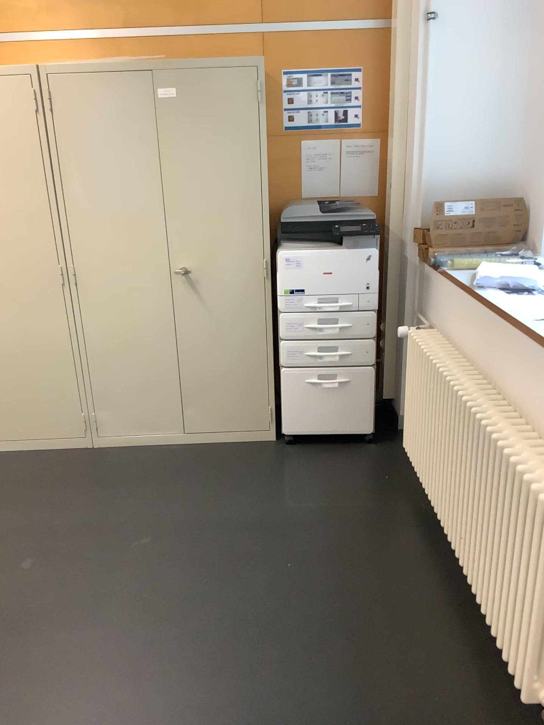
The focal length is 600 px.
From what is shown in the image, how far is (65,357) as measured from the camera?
3.13 metres

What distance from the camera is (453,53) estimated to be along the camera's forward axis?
2797 millimetres

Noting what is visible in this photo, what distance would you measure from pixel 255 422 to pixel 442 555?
1.28 metres

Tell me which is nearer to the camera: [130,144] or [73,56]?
[130,144]

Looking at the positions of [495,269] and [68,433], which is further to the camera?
[68,433]

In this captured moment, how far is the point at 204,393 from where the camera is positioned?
322 cm

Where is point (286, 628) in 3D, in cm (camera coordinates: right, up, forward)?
(5, -90, 198)

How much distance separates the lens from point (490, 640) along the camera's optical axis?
6.20 ft

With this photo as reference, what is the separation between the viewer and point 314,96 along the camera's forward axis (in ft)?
10.5

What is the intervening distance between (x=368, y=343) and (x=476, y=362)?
0.79 meters

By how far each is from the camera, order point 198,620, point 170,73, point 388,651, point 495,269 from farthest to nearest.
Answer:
point 170,73 > point 495,269 > point 198,620 > point 388,651

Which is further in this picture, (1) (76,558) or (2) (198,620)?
(1) (76,558)

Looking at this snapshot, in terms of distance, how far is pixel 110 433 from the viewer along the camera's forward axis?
129 inches

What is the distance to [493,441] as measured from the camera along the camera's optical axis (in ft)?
5.60

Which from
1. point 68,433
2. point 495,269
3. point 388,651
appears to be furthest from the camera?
point 68,433

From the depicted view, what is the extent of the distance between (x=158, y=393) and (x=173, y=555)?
1.05m

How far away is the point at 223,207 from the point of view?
2.89 metres

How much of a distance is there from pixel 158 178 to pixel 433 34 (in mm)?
1434

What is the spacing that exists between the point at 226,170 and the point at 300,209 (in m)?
0.51

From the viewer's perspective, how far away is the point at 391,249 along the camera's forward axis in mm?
3193

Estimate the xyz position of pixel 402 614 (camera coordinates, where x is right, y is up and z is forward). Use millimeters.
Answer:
(443, -875, 2029)

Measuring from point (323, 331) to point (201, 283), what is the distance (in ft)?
2.16

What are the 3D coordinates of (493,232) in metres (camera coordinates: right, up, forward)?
(1.06, 0.58, 2.86)
